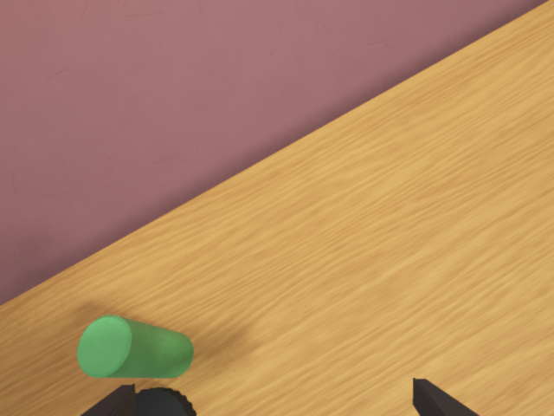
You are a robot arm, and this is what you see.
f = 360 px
Quick one: the cylinder @ 132,349 or point 341,41, which is farther out from the camera?
Answer:
point 341,41
Distance of point 67,334 relative to the cylinder @ 132,349 (cm)? Just the number.
Answer:
12
What's the range from the camera to point 307,17 (cm)? Just the number.
Answer:
42
which is deeper point 67,349 or point 200,74
Answer:
point 200,74
